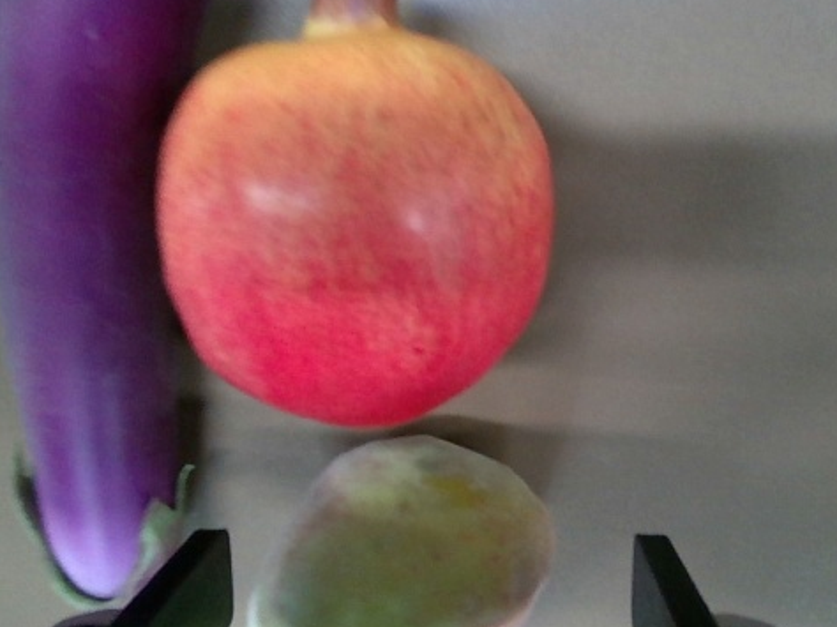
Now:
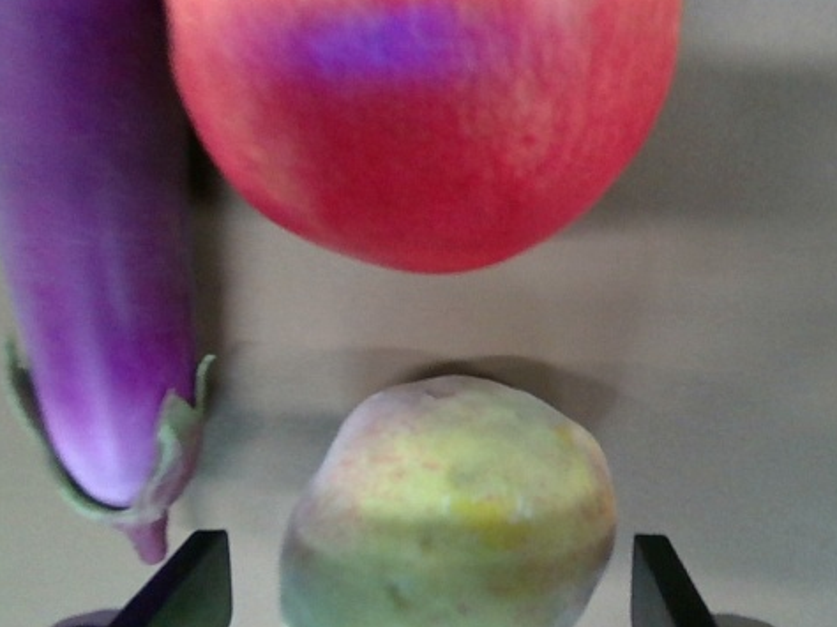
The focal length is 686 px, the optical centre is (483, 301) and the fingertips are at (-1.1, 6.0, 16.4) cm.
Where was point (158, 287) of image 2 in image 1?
[145, 414]
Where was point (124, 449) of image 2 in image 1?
[111, 548]
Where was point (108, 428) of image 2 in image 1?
[99, 531]
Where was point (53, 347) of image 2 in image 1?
[55, 463]
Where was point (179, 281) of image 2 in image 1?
[164, 407]
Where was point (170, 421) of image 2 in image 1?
[152, 523]
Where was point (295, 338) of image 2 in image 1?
[265, 446]
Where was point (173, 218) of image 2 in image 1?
[160, 355]
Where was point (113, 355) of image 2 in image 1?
[106, 472]
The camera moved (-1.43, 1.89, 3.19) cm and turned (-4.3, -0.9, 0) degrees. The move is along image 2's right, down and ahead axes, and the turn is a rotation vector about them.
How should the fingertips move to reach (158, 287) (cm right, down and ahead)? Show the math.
In image 1: (145, 414)
Lens distortion: small
Corrected for the turn = (145, 414) rotated by (4.3, 0.9, 0) degrees = (161, 361)
Disparity in y = 361 − 287 = 74 px
Pixels from centre = 361 − 301 = 60 px
Depth = (focal length × move down − pixels from centre × move ahead) / disparity = (686 × 1.89 − 60 × 3.19) / 74 = (1296.54 − 191.4) / 74 = 1105.14 / 74 = 14.9 cm
Right of the camera = (x − centre x) × depth / focal length = (158 − 483) × 14.9 / 686 = -7.1 cm
Down from the camera = (y − centre y) × depth / focal length = (287 − 301) × 14.9 / 686 = -0.3 cm
Offset = (right, down, depth) − fingertips = (-7.1, -0.3, 14.9) − (-1.1, 6.0, 16.4) = (-6.0, -6.3, -1.5) cm
Would the fingertips close on that exact spot? no
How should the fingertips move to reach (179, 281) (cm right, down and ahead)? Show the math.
In image 1: (164, 407)
Lens distortion: small
Corrected for the turn = (164, 407) rotated by (4.3, 0.9, 0) degrees = (180, 354)
Disparity in y = 354 − 281 = 73 px
Pixels from centre = 354 − 301 = 53 px
Depth = (focal length × move down − pixels from centre × move ahead) / disparity = (686 × 1.89 − 53 × 3.19) / 73 = (1296.54 − 169.07) / 73 = 1127.47 / 73 = 15.4 cm
Right of the camera = (x − centre x) × depth / focal length = (179 − 483) × 15.4 / 686 = -6.8 cm
Down from the camera = (y − centre y) × depth / focal length = (281 − 301) × 15.4 / 686 = -0.4 cm
Offset = (right, down, depth) − fingertips = (-6.8, -0.4, 15.4) − (-1.1, 6.0, 16.4) = (-5.7, -6.4, -1.0) cm
Would the fingertips close on that exact spot? no
